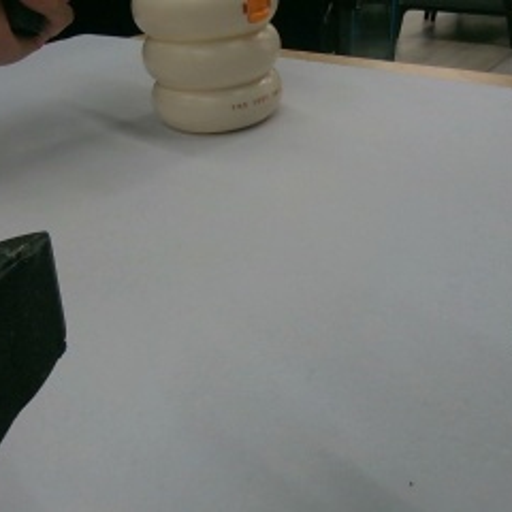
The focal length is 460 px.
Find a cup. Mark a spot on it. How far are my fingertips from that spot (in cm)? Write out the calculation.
Where the fingertips would meet: pixel (293, 291), depth ≈ 11.2 cm
Cup: pixel (216, 73), depth ≈ 31.6 cm
Ahead = object depth - fingertip depth = 31.6 - 11.2 = 20.4 cm
Right of the fingertips ≈ -3.6 cm
Down from the fingertips ≈ -13.4 cm
Total distance = √(ahead² + right² + down²) = √(20.4² + (-3.6)² + (-13.4)²) = 24.7 cm
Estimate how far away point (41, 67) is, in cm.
56.3
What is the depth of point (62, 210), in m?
0.276
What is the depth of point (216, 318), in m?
0.192
